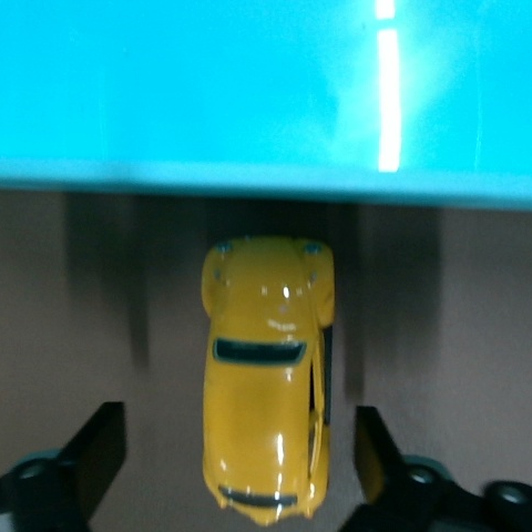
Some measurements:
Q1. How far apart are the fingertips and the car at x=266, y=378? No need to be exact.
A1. Distance is 0.04 meters.

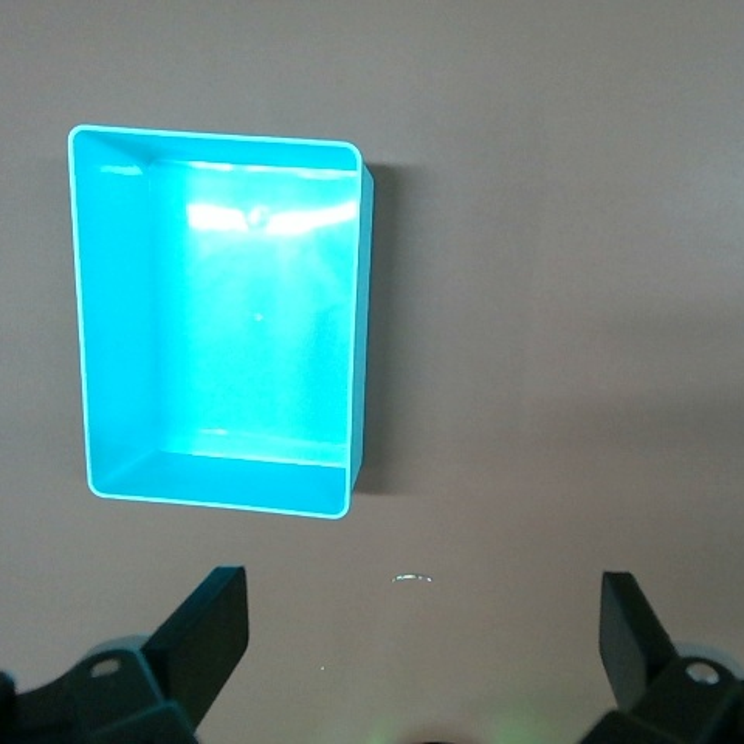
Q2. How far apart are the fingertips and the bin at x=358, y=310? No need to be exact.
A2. Distance is 0.39 meters.

